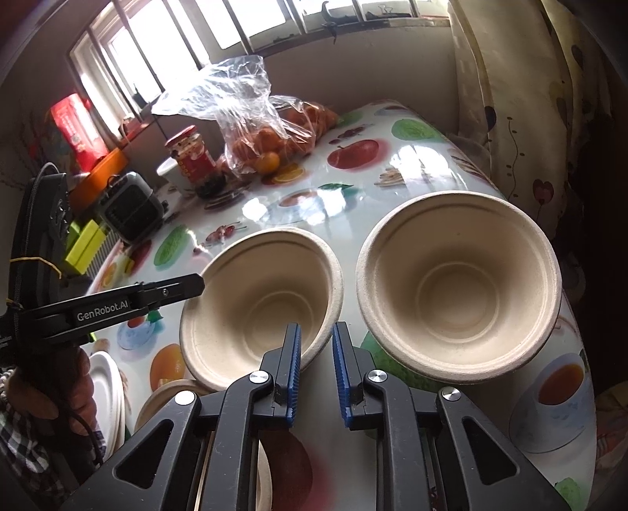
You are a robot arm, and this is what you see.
The spot at pixel (x=514, y=241) is at a depth of 12 cm.
The spot at pixel (x=243, y=359) is at a depth of 18 cm.
The spot at pixel (x=286, y=74) is at a depth of 44 cm.
The spot at pixel (x=351, y=92) is at a depth of 46 cm.
The spot at pixel (x=433, y=290) is at a depth of 16 cm.
The spot at pixel (x=153, y=254) is at a depth of 36 cm.
The camera's distance to the spot at pixel (x=277, y=79) comes out to 44 cm.
As the crow flies, the spot at pixel (x=286, y=74) to the spot at pixel (x=243, y=359) is 59 cm.
